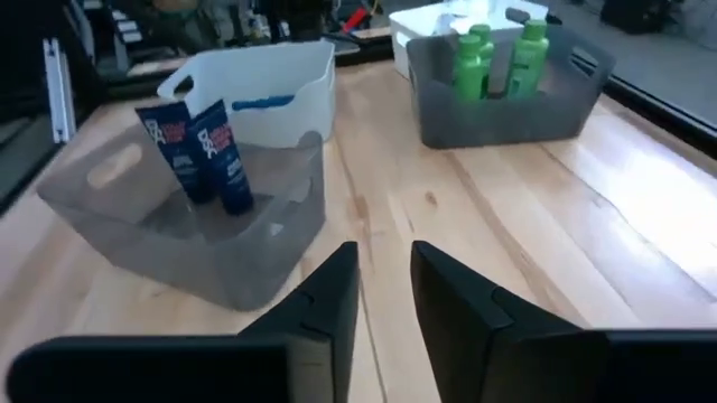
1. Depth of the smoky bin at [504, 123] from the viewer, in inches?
15.0in.
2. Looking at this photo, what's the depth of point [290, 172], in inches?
13.3in.
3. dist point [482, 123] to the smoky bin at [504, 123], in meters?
0.024m.
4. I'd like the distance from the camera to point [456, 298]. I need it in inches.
3.0in.
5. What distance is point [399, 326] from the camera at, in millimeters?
250mm.
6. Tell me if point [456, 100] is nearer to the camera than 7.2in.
No.
